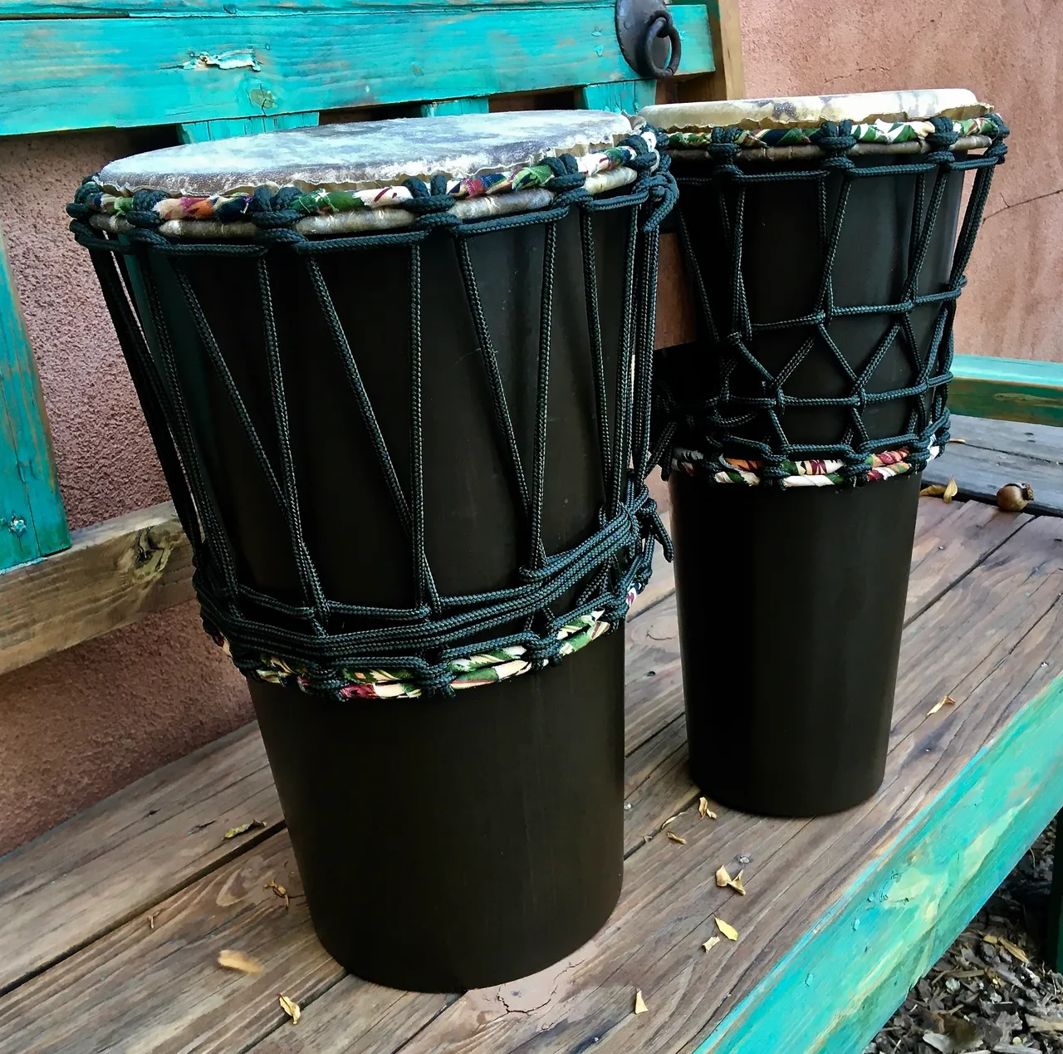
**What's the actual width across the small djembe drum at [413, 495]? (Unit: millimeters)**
216 millimeters.

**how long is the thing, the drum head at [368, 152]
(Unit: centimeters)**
23.7 centimeters.

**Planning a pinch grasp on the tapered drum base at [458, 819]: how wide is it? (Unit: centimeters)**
16.9 centimeters.

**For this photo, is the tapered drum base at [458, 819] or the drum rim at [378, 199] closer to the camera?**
The drum rim.

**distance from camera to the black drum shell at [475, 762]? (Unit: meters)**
0.761 meters.

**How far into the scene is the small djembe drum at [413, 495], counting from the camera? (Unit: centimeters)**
69.0 centimeters.

